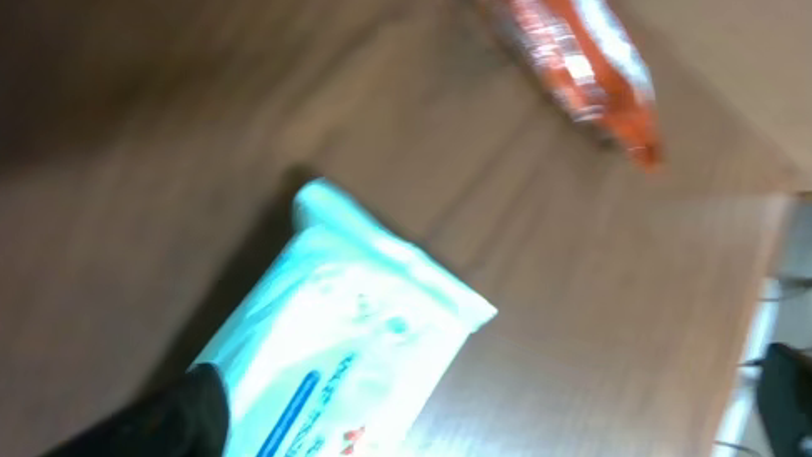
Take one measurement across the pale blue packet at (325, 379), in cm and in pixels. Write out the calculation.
Actual size ≈ 8.1 cm
Endpoints: (229, 317), (405, 431)
Size in pixels = √((405 - 229)² + (431 - 317)²) = 210 px
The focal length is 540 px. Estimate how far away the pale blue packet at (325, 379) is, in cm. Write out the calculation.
Depth = focal length · actual size / size in pixels = 540 · 8.1 / 210 = 20.8 cm
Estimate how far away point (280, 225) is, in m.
0.204
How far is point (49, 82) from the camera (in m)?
0.172
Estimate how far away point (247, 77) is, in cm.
20.2
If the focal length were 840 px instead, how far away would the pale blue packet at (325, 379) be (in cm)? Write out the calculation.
Depth = focal length · actual size / size in pixels = 840 · 8.1 / 210 = 32.4 cm
